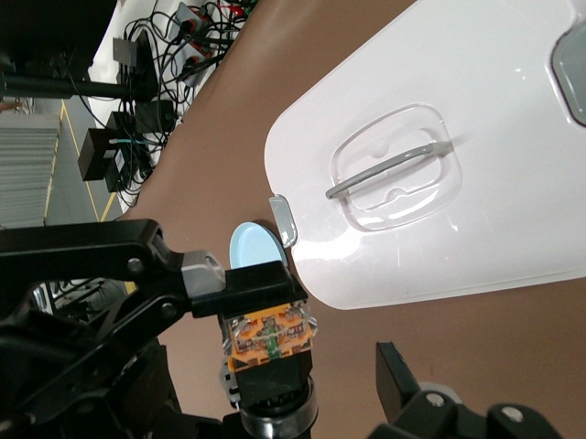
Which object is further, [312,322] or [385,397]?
[312,322]

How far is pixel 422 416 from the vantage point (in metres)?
0.097

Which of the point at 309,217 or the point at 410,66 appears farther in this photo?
the point at 309,217

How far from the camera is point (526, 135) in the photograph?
0.243 m

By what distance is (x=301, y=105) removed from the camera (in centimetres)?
39.1

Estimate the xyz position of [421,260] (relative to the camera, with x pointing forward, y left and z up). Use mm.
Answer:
(318, -114, -35)

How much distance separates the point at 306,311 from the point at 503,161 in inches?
7.62

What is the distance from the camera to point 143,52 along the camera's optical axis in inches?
39.57

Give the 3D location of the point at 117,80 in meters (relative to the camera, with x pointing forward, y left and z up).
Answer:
(1.113, 0.562, 0.447)

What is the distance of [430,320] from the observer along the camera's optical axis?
0.486m

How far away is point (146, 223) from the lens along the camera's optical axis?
0.147 metres

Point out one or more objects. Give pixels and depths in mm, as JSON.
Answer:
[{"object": "box", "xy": [439, 165], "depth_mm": 292}]

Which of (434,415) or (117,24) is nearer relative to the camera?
(434,415)

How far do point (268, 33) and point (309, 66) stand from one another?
122mm

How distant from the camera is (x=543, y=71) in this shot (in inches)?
9.08

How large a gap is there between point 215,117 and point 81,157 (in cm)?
77.2

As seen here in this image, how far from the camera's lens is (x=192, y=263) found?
0.485ft

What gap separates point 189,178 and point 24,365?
0.821 meters
